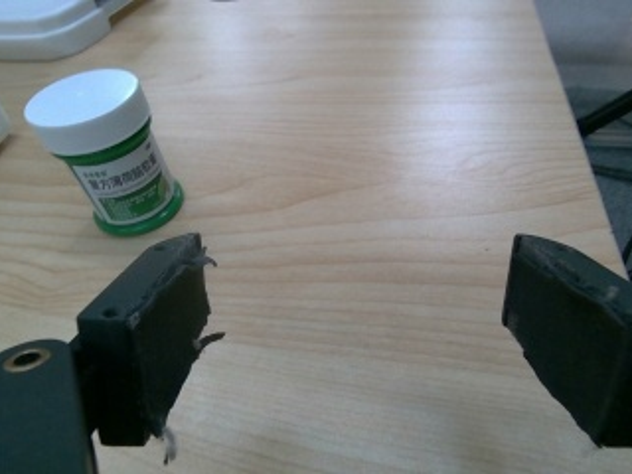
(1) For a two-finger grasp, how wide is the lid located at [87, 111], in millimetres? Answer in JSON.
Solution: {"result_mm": 37}
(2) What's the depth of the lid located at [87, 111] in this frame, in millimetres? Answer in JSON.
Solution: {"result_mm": 146}
